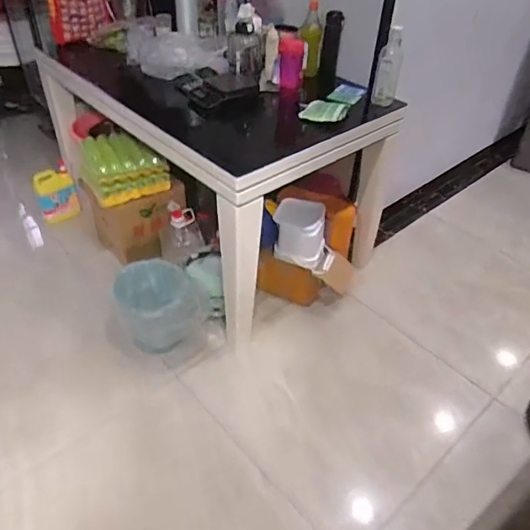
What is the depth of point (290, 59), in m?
1.573
